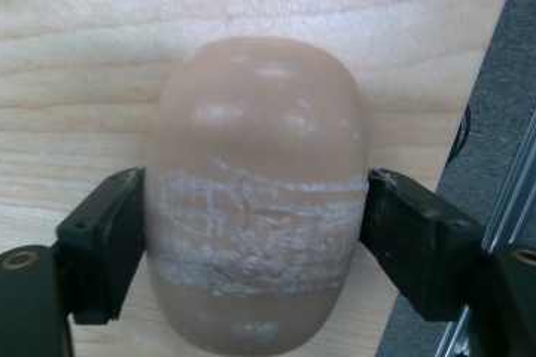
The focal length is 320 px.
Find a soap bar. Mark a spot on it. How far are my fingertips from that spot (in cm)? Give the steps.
Where the fingertips would meet: pixel (261, 197), depth ≈ 11.2 cm
Soap bar: pixel (256, 201), depth ≈ 7.4 cm
Forward = object depth − fingertip depth = 7.4 − 11.2 = -3.8 cm
Right of the fingertips ≈ -0.4 cm
Down from the fingertips ≈ -0.1 cm
Distance = √(forward² + right² + down²) = √((-3.8)² + (-0.4)² + (-0.1)²) = 3.8 cm
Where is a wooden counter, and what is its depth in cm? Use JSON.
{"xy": [11, 89], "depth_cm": 9.4}
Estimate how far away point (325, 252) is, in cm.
7.9
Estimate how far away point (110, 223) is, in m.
0.066
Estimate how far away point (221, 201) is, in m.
0.074
